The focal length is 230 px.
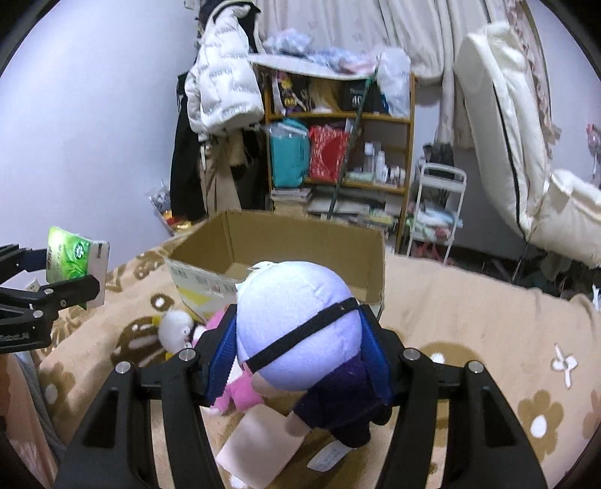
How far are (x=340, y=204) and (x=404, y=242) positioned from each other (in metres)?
0.371

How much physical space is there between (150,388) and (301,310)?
69mm

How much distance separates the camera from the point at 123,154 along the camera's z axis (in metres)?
0.882

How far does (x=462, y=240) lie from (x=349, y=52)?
1204 millimetres

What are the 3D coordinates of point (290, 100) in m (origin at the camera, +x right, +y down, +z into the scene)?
(-0.038, -0.704, 0.931)

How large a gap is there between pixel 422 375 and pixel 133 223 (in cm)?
138.8

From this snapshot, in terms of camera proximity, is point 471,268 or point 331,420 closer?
point 331,420

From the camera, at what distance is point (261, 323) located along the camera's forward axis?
9.7cm

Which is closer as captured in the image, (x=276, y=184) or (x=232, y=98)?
(x=232, y=98)

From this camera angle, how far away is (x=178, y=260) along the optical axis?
264 mm

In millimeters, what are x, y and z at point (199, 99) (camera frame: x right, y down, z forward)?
(-430, -651, 784)

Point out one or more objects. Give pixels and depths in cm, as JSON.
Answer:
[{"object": "open cardboard box", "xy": [301, 241], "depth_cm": 34.3}, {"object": "small white plush", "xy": [175, 327], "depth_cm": 24.5}, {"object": "plush doll", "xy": [297, 324], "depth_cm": 9.4}]

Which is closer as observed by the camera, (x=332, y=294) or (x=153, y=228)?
(x=332, y=294)

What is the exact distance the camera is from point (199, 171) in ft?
3.422

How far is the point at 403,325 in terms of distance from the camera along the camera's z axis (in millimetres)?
299

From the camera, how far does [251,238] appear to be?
1.206 feet

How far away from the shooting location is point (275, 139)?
0.968 metres

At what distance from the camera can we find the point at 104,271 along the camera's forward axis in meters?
0.132
